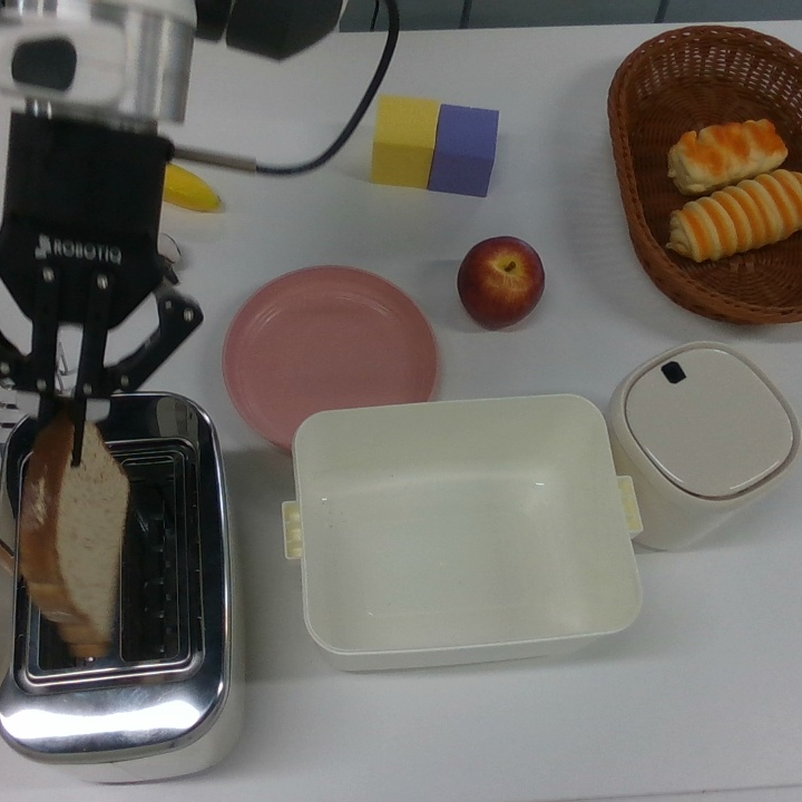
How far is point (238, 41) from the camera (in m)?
0.565
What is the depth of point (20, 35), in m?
0.405
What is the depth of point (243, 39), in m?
0.561
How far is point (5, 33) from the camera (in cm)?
39.9
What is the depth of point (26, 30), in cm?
40.6
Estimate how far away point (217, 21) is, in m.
0.547
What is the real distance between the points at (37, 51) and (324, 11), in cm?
19.5
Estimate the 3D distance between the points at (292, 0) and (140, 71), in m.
0.125
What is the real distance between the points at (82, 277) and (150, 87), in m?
0.099
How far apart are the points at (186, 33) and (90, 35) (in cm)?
5.3
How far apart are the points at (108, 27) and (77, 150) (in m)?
0.056
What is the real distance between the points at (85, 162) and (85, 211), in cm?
2.2
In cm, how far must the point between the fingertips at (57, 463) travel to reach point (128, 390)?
5.7
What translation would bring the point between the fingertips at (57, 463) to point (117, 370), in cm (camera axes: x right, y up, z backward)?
3.2, 4.9, 0.3
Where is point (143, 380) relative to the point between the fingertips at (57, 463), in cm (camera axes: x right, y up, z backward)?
4.8, 4.4, 1.3
